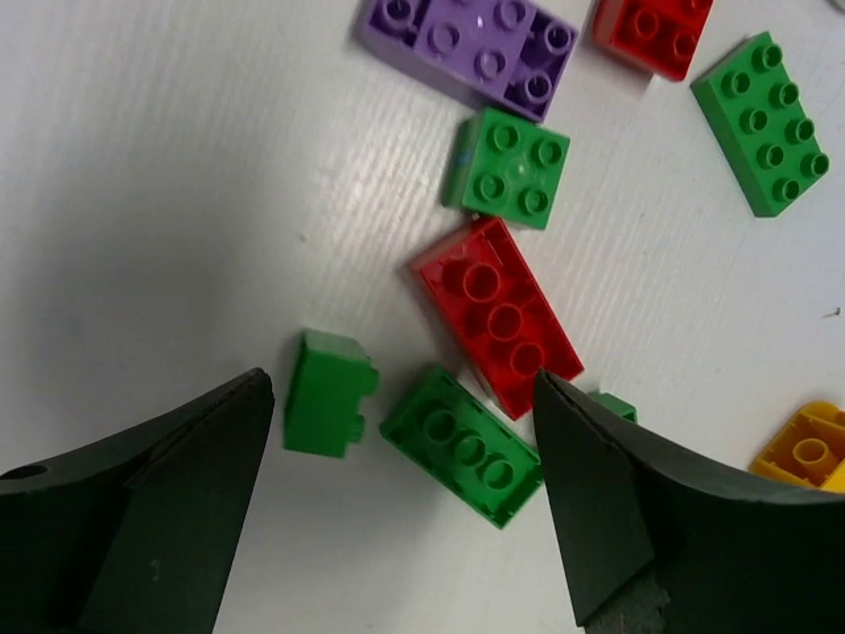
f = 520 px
in the picture, is the green square brick at [506, 171] down or up relative to the purple brick at [499, 53]?
1. down
2. up
Answer: 1
To line the gripper up with the purple brick at [499, 53] along the image's horizontal axis, should it move left or right?
1. right
2. left
Answer: 1
Would the gripper's fingertips be past the green square brick at [506, 171] after a 10 cm push forward?
1. Yes
2. No
Answer: 1
State which side of the image the green square brick at [506, 171] should be moved toward to align with the gripper.
1. left
2. right
Answer: 1
Would 3 cm of travel straight ahead put the fingertips further forward than the purple brick at [499, 53]?
1. No
2. Yes
Answer: 1
